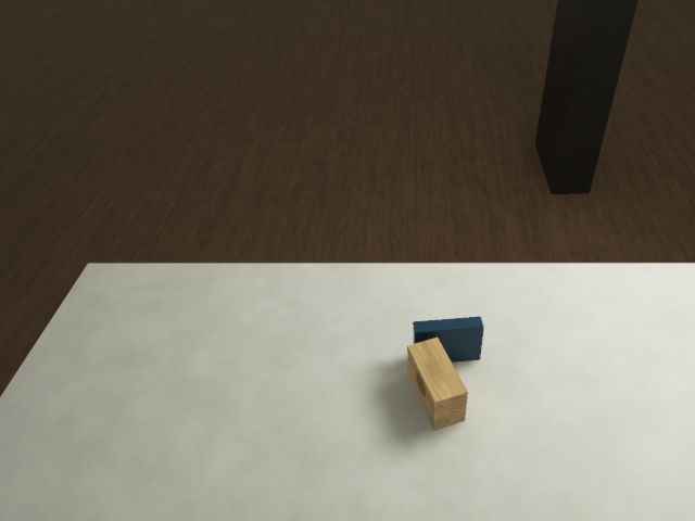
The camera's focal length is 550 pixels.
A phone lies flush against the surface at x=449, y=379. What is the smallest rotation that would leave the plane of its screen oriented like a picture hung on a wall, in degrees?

90

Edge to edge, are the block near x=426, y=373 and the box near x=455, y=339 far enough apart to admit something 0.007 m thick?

no

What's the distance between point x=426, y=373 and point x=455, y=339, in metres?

0.068

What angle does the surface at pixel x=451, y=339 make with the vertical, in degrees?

0

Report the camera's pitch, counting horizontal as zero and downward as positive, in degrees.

42

